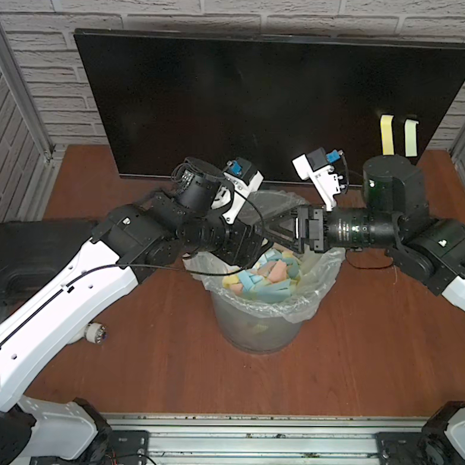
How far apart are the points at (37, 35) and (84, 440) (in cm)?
84.5
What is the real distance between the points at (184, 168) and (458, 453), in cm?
58.1
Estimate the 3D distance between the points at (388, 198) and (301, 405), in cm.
49.1
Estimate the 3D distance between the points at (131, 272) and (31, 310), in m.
0.105
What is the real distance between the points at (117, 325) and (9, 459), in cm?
45.4
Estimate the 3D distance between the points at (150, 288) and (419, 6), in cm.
85.9
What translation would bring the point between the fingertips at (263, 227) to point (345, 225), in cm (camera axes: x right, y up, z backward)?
10.4, 0.9, 7.4
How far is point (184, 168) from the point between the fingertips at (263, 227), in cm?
18.4
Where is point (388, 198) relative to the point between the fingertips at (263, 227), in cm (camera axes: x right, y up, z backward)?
14.4, 4.5, 12.5
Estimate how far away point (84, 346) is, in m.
0.878
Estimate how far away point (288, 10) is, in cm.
94.9
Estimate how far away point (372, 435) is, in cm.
79.9
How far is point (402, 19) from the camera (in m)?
0.968
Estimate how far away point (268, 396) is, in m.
0.821
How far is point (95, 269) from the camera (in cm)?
46.1
